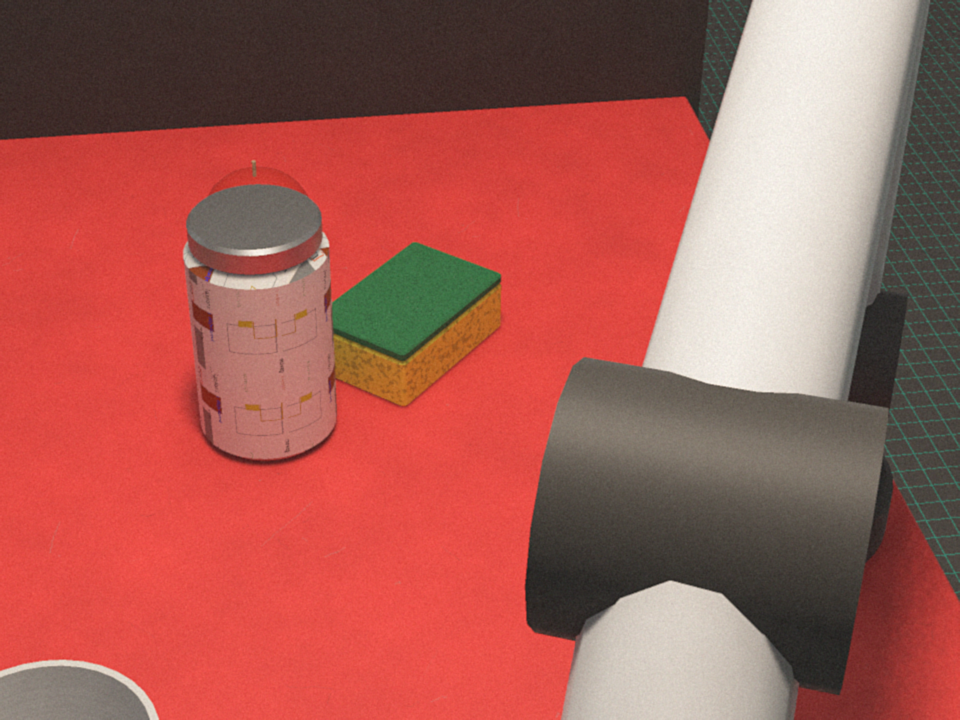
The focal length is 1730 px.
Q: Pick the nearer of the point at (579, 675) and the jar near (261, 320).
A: point at (579, 675)
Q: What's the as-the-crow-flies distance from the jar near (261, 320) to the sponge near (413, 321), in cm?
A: 12.6
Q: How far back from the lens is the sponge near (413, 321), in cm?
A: 97.8
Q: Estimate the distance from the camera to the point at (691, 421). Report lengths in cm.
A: 49.4
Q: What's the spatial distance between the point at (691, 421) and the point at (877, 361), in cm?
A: 32.9
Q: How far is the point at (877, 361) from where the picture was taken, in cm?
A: 79.9
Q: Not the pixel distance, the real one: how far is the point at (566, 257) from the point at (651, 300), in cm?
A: 7.0
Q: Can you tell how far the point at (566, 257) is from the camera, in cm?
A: 110.6
